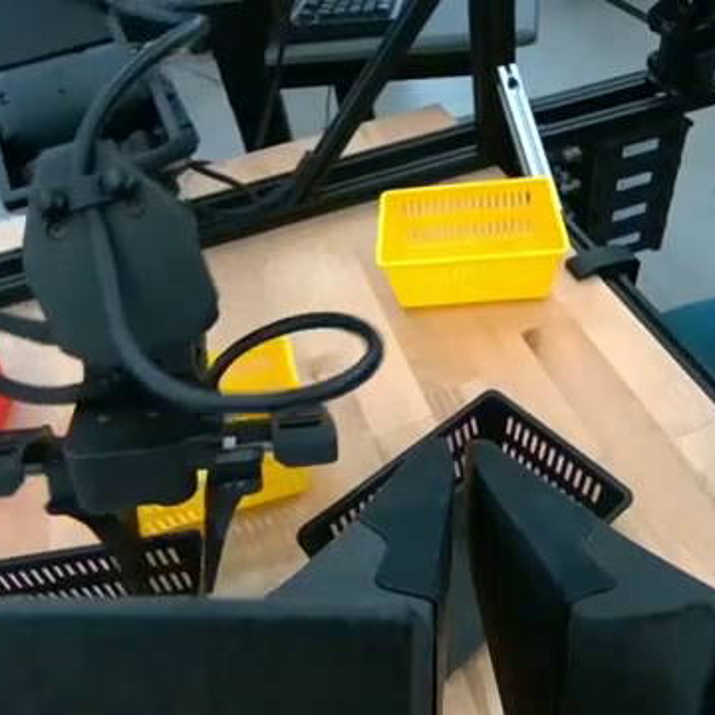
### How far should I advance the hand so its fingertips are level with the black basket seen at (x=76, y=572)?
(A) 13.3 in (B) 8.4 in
(B) 8.4 in

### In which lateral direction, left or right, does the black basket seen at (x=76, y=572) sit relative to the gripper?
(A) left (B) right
(A) left

